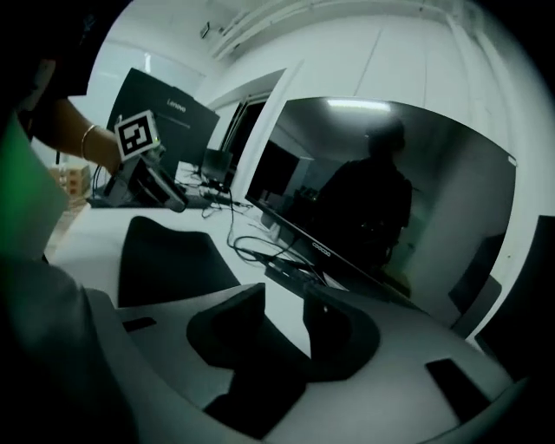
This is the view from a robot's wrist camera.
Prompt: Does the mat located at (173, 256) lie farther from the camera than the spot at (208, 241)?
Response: no

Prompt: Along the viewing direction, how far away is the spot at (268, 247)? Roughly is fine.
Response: around 40 centimetres

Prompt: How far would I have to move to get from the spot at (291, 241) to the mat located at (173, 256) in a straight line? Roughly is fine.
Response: around 34 centimetres

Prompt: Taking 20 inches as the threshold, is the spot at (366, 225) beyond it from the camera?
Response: no

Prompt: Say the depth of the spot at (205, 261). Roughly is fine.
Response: around 24 centimetres

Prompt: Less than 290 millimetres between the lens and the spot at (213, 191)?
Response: no

